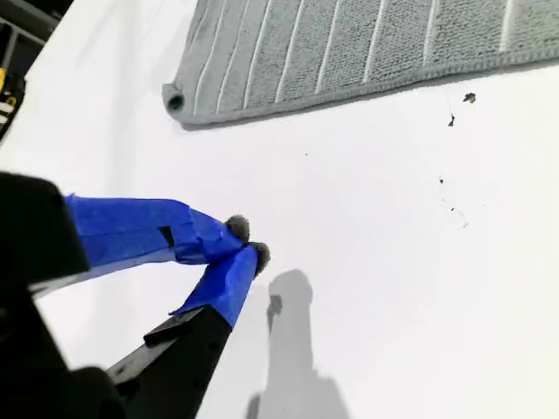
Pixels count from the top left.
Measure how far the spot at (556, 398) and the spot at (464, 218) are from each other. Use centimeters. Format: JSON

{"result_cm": 4.7}

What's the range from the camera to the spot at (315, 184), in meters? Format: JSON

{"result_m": 0.153}

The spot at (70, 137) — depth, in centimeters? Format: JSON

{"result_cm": 38.6}

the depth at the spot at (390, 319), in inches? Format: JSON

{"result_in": 4.7}

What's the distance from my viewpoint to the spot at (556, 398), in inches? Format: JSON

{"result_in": 3.5}

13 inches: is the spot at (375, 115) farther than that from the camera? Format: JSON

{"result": false}

